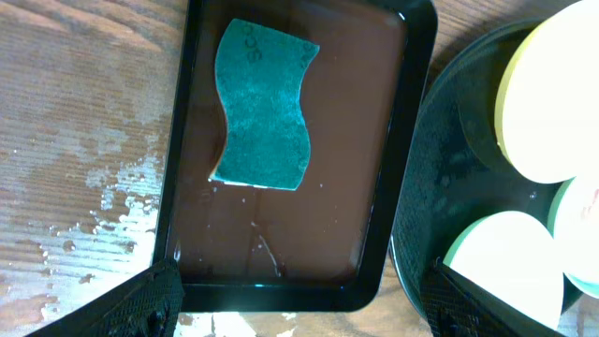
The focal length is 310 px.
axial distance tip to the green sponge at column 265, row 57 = 15.9 cm
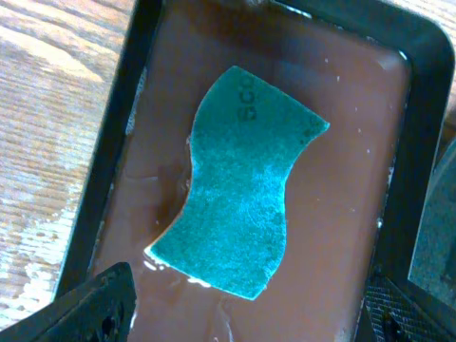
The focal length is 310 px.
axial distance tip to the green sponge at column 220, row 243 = 6.3 cm
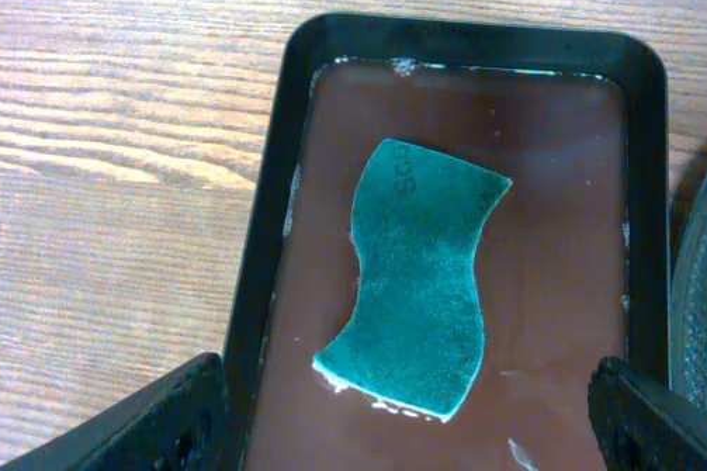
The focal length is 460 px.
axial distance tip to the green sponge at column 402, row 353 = 8.3 cm
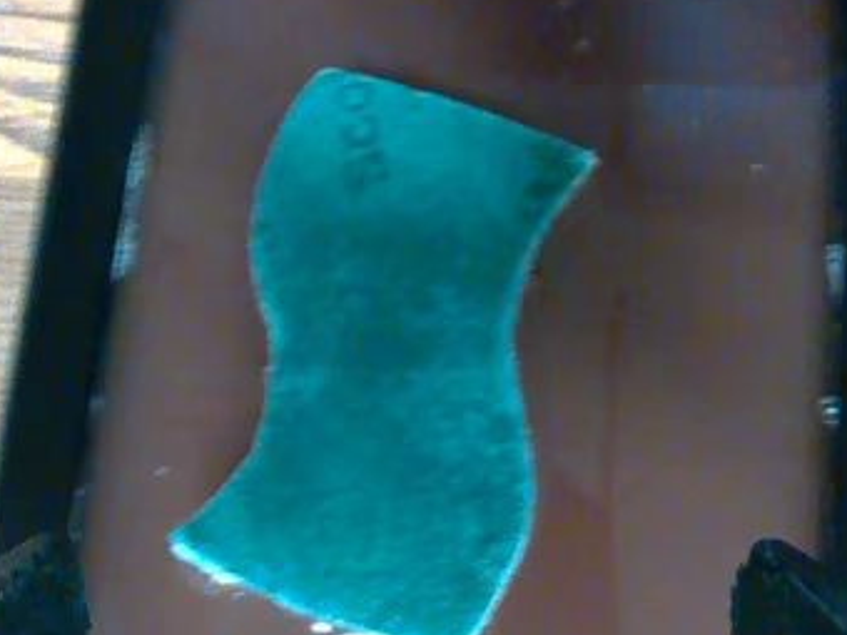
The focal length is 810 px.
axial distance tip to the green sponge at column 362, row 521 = 6.1 cm
